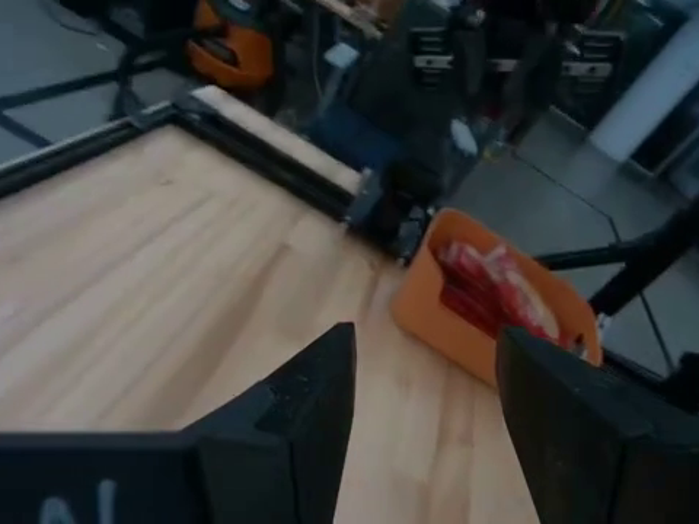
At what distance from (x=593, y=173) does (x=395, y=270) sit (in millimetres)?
4710

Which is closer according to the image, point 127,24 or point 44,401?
point 44,401

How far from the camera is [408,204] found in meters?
0.741

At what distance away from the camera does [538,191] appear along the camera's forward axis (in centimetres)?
398.7

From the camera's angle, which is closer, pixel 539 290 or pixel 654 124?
pixel 539 290

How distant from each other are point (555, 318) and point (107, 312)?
60.1 cm

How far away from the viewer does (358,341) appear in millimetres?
586

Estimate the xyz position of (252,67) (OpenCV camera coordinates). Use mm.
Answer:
(-549, -1113, 2756)

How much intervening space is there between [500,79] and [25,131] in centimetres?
201.4

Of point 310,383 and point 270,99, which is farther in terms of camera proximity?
point 270,99

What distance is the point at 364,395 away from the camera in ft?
1.727

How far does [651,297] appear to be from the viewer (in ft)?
11.251

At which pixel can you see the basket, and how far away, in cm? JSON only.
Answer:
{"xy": [421, 315], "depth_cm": 59.8}

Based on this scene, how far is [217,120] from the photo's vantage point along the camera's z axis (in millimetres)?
793

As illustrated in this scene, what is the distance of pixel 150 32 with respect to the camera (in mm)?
2743

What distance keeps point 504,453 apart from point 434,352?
0.152 m

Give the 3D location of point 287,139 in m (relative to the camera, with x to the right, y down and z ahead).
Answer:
(-0.111, -0.224, 0.875)

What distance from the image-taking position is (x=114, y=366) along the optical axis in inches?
16.73
